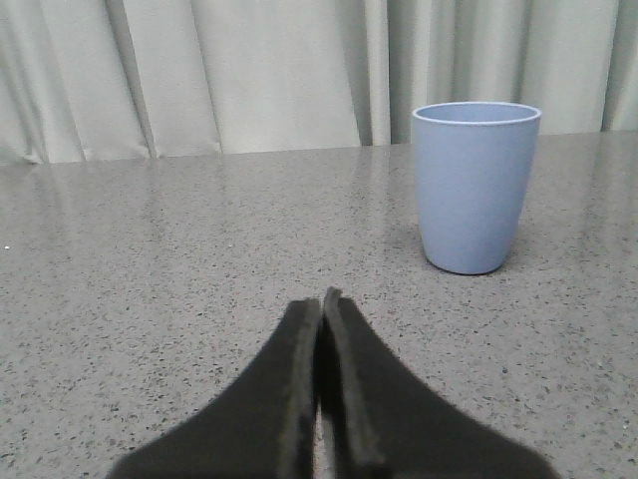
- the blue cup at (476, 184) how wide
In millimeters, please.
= 69
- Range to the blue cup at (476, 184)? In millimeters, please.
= 295
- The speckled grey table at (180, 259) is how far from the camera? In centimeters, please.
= 37.2
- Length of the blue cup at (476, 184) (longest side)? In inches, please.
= 4.8
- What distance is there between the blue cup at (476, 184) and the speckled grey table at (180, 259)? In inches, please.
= 8.7
